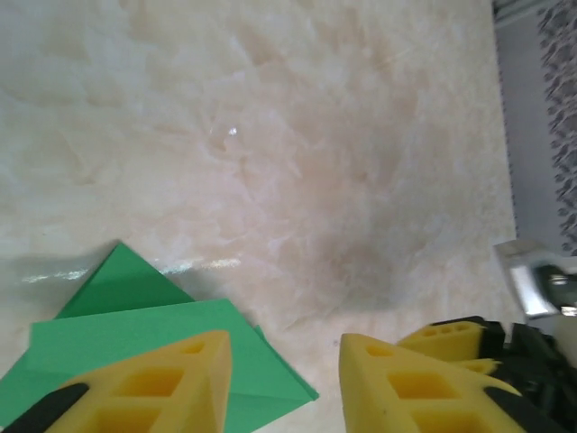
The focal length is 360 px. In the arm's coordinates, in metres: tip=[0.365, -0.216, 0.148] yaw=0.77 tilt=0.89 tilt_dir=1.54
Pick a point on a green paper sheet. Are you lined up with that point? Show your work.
Green paper sheet: at (124, 281)
Going straight down, the gripper lands at: (122, 301)
Error right in the image: about 0.001 m
Error up in the image: about 0.011 m
Image right, in the arm's axes = (cos(yaw), sin(yaw)) = (cos(0.77), sin(0.77)) = (0.718, 0.696)
Image up, in the arm's axes = (-sin(yaw), cos(yaw)) = (-0.696, 0.718)
Move = error right * image right + error up * image up = 0.001 * (0.718, 0.696) + 0.011 * (-0.696, 0.718) = (-0.007, 0.009) m
Goal = tip + move = (0.365, -0.216) + (-0.007, 0.009) = (0.358, -0.207) m
Distance to move = sqrt((-0.007)^2 + 0.009^2) = 0.011 m
Lined up (within 0.02 m)? 0.011 < 0.02, so yes
